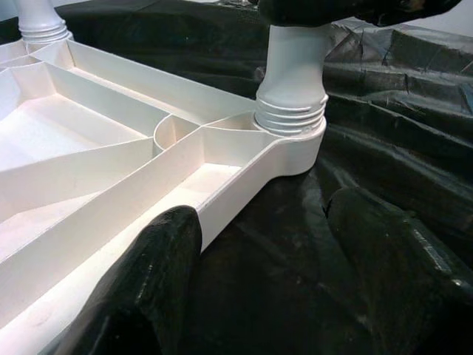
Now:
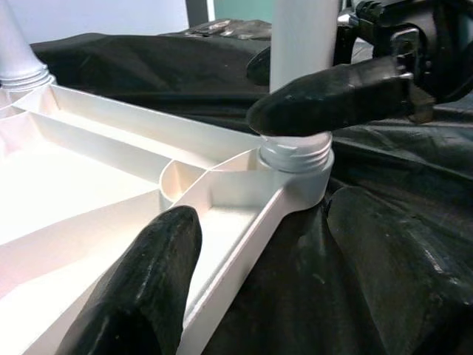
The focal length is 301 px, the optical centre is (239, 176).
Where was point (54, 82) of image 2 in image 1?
[71, 38]
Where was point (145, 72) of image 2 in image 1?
[162, 38]
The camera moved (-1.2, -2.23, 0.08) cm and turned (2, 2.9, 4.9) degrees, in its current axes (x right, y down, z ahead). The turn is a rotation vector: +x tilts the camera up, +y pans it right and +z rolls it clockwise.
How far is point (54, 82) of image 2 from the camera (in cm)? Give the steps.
Same point in image 1: (71, 38)
Lens distortion: small
Without the rotation = (71, 38) rotated by (-2, -2.9, -4.9) degrees = (42, 62)
Disparity in y = 62 − 82 = -20 px
Pixels from centre = 62 − 176 = -114 px
Depth = (focal length × move down − pixels from centre × move ahead) ÷ disparity = (301 × (-2.23) − (-114) × 0.08) ÷ (-20) = (-671.23 − (-9.12)) ÷ (-20) = -662.11 ÷ (-20) = 33.1 cm
